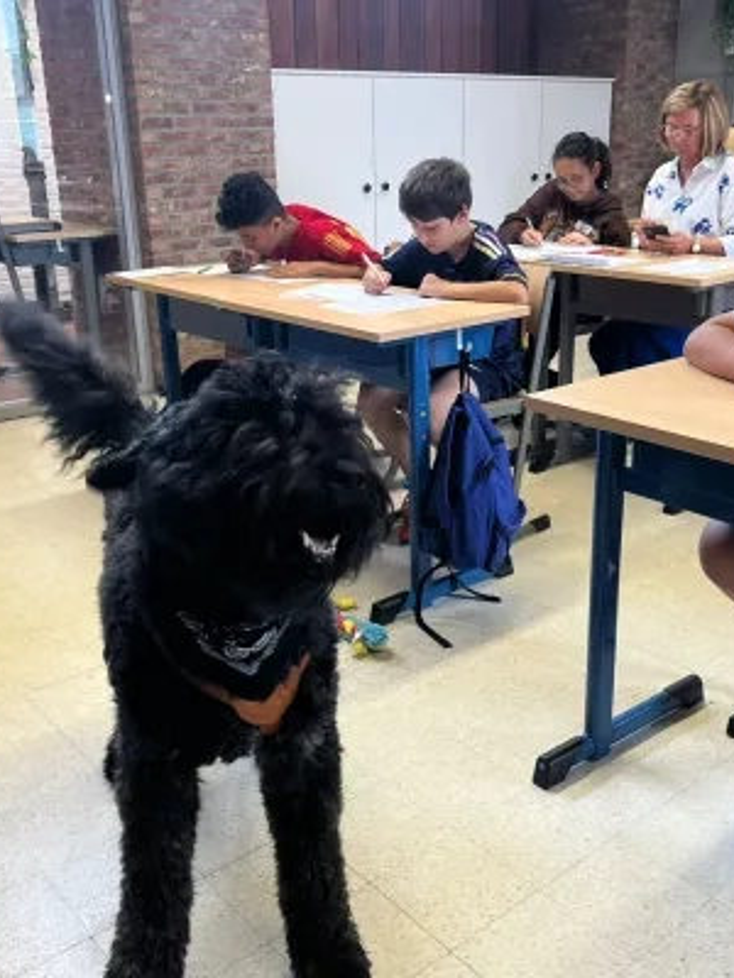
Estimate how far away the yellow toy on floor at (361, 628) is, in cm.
250.8
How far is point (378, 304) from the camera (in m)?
2.750
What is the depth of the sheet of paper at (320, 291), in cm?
298.8
